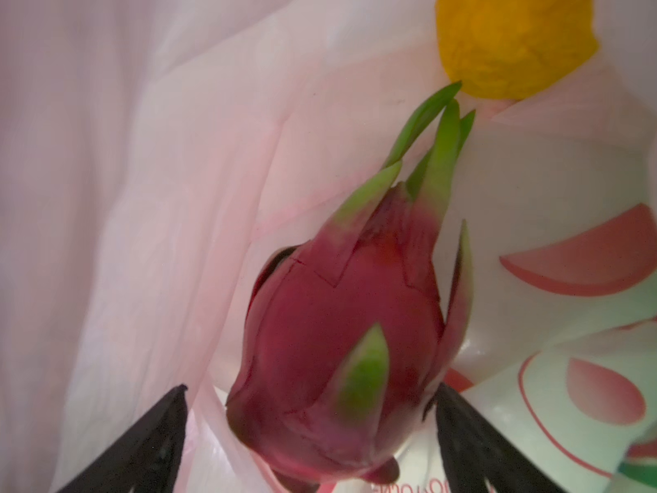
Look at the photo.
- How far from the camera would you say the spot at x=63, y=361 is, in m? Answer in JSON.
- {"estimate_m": 0.259}
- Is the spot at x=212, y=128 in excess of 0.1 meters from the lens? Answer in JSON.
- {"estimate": true}
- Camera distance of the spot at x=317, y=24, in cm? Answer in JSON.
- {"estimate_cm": 19.2}
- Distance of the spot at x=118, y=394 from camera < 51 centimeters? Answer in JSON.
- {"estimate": true}
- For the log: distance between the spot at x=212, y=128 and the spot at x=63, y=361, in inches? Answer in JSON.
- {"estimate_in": 10.3}
